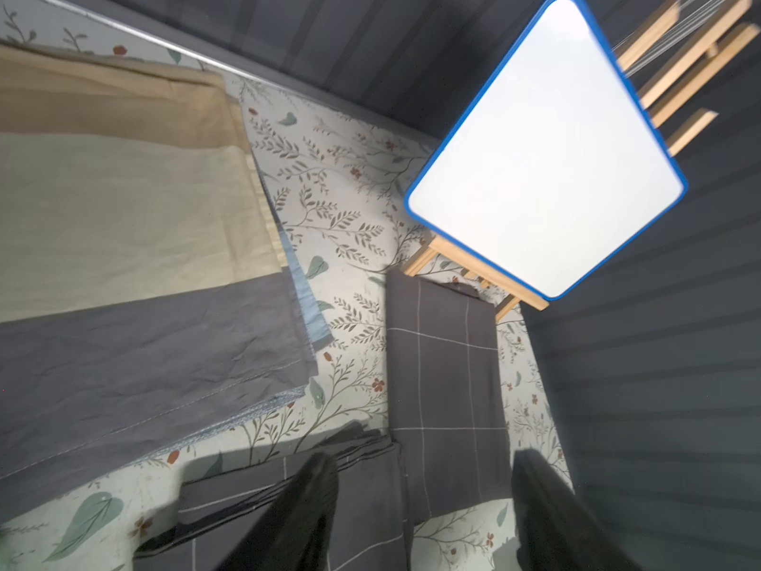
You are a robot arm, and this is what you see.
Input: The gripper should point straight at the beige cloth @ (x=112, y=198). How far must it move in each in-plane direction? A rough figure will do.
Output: left by 8 inches; up by 2 inches
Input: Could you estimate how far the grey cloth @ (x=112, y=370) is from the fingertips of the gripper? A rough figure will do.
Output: 9 inches
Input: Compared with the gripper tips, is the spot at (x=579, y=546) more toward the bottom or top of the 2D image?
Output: bottom
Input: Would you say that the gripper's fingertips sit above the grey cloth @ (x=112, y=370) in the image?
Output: no
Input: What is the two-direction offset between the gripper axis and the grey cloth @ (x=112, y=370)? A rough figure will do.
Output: left by 8 inches; down by 2 inches
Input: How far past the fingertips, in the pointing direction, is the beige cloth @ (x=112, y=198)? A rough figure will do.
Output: 6 inches
